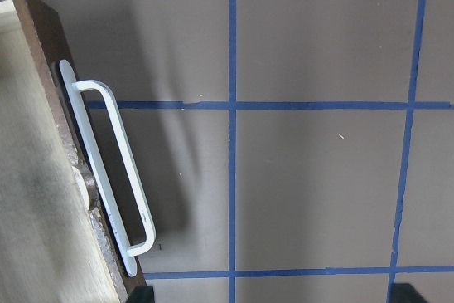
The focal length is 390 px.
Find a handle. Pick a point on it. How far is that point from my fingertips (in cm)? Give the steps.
Where the fingertips would meet: at (271, 292), depth ~ 15.9 cm
Handle: at (75, 87), depth ~ 33.6 cm
Forward = object depth - fingertip depth = 33.6 - 15.9 = 17.7 cm
Right of the fingertips ~ -15.7 cm
Down from the fingertips ~ -13.4 cm
Total distance = sqrt(forward**2 + right**2 + down**2) = sqrt(17.7**2 + (-15.7)**2 + (-13.4)**2) = 27.2 cm
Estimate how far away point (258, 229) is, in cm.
54.3
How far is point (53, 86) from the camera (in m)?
0.31
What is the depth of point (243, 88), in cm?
49.5
